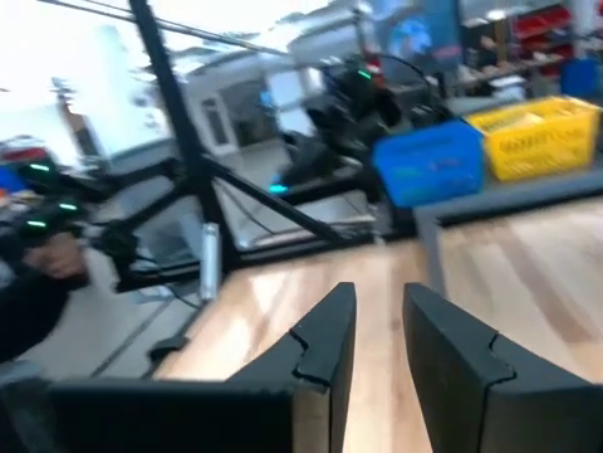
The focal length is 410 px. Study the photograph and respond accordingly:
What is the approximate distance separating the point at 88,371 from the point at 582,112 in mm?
2761

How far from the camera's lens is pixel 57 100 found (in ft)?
14.55

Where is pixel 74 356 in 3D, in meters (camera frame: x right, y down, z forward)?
(-1.441, 0.833, 2.738)

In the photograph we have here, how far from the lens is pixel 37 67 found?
4329 mm

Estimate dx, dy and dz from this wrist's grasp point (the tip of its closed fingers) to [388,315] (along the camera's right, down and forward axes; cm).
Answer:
(9.5, 9.8, 42.2)

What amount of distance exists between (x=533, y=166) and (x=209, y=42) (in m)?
4.49

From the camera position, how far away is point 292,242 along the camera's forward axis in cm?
86.7

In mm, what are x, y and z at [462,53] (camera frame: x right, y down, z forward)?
(406, -434, 987)

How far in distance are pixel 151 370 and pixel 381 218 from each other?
1.622ft

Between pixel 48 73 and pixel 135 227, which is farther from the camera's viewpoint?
pixel 48 73

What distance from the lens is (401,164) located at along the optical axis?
426 millimetres

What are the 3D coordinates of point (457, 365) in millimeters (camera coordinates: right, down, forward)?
(26, 23, 66)

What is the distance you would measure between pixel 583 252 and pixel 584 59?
18.545 ft

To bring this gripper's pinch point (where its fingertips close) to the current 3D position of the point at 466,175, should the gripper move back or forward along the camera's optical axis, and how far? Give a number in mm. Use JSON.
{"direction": "forward", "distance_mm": 304}

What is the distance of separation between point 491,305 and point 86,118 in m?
4.91

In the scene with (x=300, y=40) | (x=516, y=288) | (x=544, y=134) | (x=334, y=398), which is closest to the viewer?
(x=334, y=398)

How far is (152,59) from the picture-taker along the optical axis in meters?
0.74

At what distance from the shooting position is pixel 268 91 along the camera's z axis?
4512 mm

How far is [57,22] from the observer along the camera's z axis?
4.22m

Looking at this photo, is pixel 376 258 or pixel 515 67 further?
pixel 515 67

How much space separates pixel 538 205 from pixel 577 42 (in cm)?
540.5

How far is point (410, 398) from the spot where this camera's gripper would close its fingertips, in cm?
32.5

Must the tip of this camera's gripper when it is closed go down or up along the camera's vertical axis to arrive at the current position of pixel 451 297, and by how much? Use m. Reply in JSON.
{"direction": "down", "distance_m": 0.075}

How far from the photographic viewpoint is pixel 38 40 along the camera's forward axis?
4270mm

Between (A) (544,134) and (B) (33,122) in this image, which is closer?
(A) (544,134)

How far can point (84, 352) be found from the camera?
2.76m

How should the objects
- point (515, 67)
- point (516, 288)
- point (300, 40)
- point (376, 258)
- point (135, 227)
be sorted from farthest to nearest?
point (515, 67), point (300, 40), point (135, 227), point (376, 258), point (516, 288)
